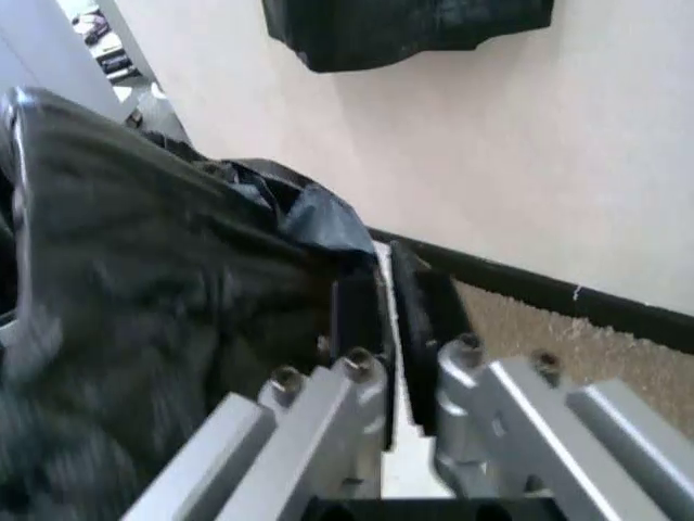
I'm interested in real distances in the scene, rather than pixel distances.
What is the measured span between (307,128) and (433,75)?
23.4cm

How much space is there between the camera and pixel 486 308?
22.54 inches

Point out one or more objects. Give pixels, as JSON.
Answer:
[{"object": "garbage bag", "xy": [163, 282]}]

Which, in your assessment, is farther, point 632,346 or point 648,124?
point 632,346

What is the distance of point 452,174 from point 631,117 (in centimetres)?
20.1

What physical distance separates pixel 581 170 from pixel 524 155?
0.06 metres

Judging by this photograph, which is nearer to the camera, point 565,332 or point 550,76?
point 550,76

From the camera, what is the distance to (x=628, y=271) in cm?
43.0

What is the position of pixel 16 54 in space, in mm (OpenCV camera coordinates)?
(-900, -428, 963)

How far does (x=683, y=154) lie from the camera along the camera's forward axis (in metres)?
0.32

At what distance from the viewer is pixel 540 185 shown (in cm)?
42.4

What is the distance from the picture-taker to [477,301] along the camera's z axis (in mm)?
584

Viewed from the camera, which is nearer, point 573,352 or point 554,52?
point 554,52

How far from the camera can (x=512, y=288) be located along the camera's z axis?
552 millimetres

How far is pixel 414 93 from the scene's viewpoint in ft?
1.45

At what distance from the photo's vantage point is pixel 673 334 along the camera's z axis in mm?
449

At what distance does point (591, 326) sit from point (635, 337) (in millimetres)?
52

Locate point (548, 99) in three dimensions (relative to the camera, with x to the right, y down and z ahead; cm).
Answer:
(21.3, -12.5, 35.7)
